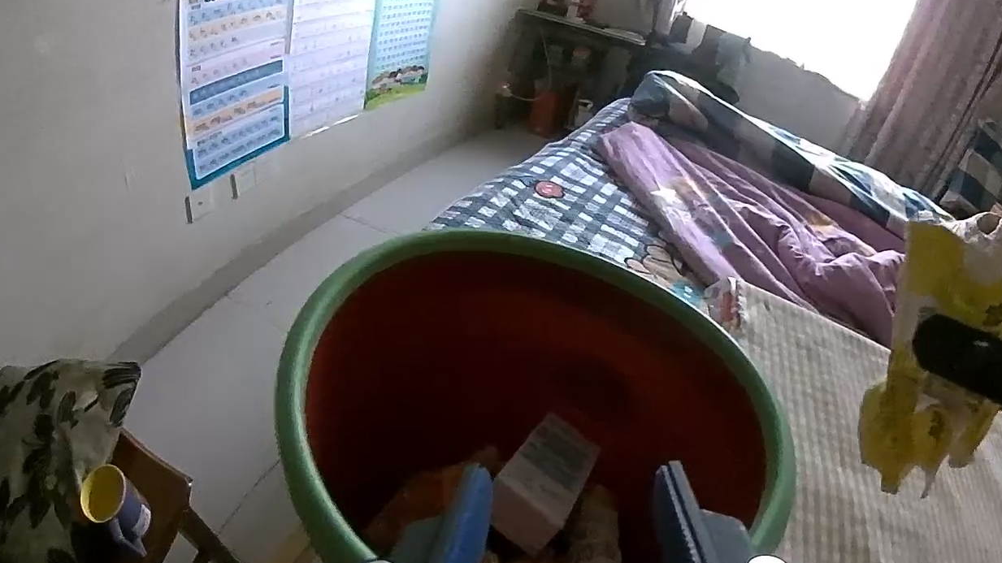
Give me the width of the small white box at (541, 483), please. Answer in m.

approximately 0.051 m

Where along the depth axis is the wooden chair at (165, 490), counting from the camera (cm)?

approximately 49.5 cm

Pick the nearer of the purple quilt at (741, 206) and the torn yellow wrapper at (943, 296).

the torn yellow wrapper

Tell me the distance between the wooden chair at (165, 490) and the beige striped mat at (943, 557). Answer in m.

approximately 0.871 m

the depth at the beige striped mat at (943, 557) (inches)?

approximately 10.9 in

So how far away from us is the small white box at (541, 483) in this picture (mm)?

approximately 309 mm

